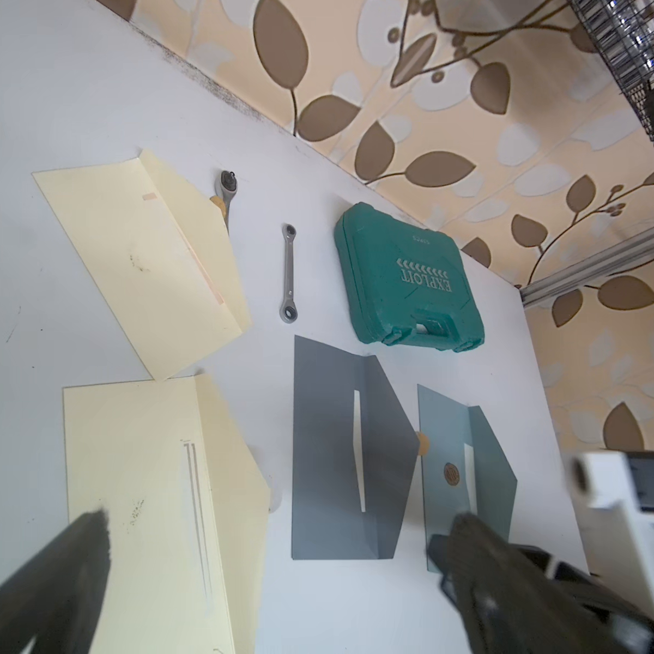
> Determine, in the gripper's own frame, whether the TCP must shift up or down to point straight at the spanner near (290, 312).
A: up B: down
B: down
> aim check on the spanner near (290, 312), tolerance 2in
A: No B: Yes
A: No
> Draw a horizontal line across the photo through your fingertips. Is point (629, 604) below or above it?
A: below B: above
A: below
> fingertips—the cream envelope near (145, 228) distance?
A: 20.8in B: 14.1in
B: 14.1in
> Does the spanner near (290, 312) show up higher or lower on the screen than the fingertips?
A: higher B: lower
A: higher
